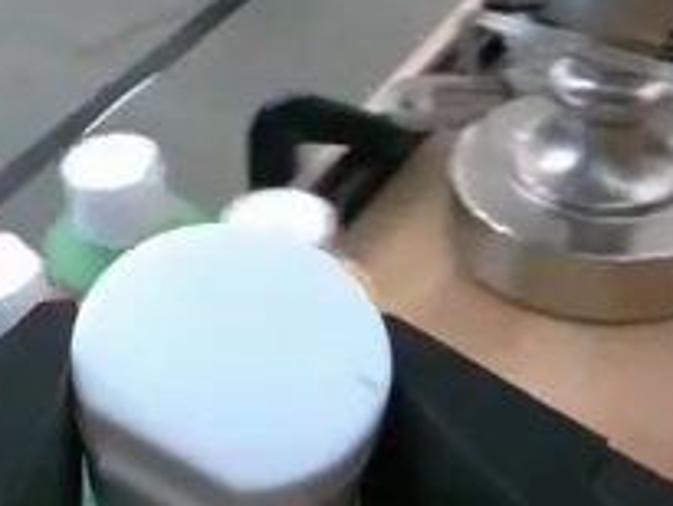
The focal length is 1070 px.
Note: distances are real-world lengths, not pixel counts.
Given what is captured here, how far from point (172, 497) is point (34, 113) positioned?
7.108ft

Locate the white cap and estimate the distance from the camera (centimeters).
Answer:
[228,372], 8.1 centimeters

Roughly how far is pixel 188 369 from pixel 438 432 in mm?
19

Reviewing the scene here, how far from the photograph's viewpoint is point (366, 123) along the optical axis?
532 millimetres

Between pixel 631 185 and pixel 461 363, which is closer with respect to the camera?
pixel 461 363

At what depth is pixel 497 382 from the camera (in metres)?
0.093

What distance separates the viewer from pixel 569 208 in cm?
47.2

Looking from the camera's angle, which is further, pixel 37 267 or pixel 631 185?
pixel 631 185

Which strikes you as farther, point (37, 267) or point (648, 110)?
point (648, 110)

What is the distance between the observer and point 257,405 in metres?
0.079

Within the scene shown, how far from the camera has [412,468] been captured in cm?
8.9

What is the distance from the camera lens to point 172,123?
208.0 centimetres

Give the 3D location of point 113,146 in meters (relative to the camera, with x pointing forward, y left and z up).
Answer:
(0.292, 0.063, 0.030)

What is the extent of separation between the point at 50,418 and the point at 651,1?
0.385 metres

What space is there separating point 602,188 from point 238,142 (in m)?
1.588

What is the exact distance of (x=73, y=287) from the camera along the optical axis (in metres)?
0.291

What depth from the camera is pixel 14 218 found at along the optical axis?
1.866 meters

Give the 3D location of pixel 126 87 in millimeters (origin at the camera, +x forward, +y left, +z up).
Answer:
(2195, 444, 349)
